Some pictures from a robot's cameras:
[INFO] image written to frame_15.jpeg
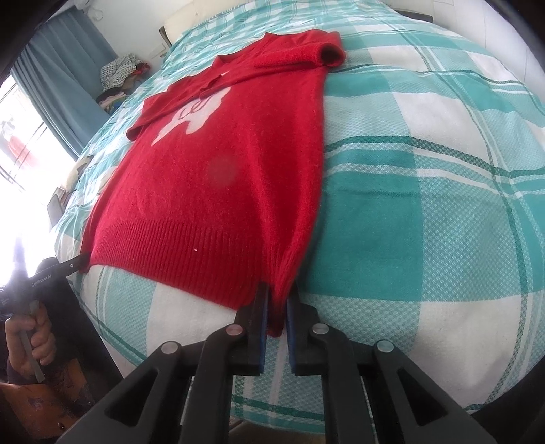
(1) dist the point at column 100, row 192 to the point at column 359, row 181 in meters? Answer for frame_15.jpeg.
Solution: 0.398 metres.
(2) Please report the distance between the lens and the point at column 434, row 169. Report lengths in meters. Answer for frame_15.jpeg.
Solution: 0.093 metres.
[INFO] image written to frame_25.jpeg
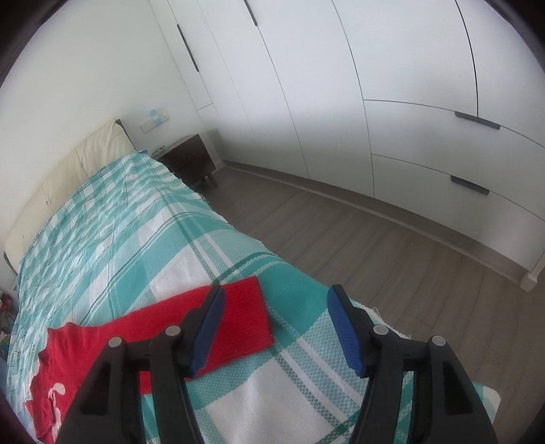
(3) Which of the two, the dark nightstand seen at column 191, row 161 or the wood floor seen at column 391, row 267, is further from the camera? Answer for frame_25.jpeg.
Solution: The dark nightstand.
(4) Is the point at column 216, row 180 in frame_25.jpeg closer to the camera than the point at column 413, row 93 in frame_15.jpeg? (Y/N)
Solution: N.
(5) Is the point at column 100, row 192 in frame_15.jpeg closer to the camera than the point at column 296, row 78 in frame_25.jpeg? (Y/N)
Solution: Y.
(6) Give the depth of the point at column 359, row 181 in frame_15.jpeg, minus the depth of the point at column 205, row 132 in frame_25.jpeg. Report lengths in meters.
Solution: -1.550 metres.
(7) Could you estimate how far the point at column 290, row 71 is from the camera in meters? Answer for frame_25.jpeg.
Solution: 0.668 metres.
